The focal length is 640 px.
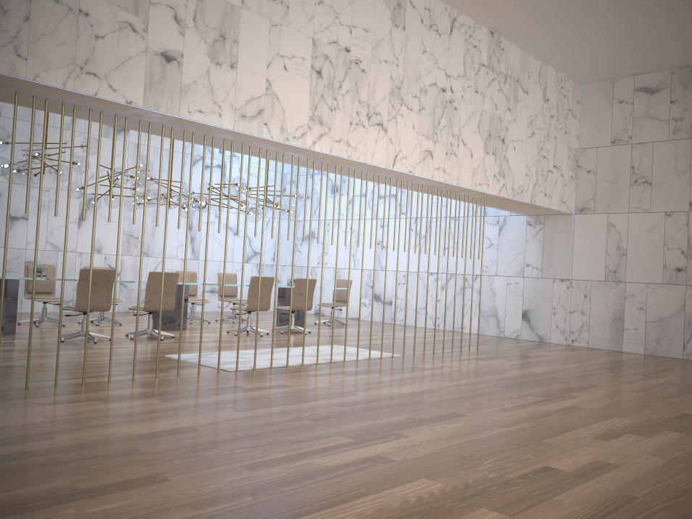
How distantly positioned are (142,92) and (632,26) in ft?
24.2

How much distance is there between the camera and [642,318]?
446 inches

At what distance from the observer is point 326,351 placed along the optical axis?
8967 millimetres

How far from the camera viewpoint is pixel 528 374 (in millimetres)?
7958

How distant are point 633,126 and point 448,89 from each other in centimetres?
447

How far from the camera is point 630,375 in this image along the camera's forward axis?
8.43 m

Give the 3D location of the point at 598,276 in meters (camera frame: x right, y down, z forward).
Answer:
(4.68, 0.32, 11.92)

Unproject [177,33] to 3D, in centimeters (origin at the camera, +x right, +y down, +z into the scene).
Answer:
(-157, -211, 601)

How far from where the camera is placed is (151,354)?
7.90m

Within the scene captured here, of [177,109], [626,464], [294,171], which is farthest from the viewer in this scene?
[294,171]

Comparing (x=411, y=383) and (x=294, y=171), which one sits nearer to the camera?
(x=411, y=383)

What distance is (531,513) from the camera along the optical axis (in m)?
3.15

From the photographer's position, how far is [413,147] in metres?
8.63

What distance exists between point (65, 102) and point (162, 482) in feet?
12.7

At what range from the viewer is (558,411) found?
5.76m

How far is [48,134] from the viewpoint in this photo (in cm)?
1297

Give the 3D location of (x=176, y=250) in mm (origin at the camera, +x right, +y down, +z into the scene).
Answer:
(-3985, -214, 15147)

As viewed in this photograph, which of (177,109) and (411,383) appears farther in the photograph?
(411,383)

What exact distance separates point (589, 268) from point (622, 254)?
25.5 inches

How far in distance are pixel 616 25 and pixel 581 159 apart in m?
3.20

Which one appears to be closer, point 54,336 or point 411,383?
point 411,383

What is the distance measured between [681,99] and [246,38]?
8179mm

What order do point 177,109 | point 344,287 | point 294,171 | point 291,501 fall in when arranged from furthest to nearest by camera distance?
point 294,171 > point 344,287 > point 177,109 > point 291,501
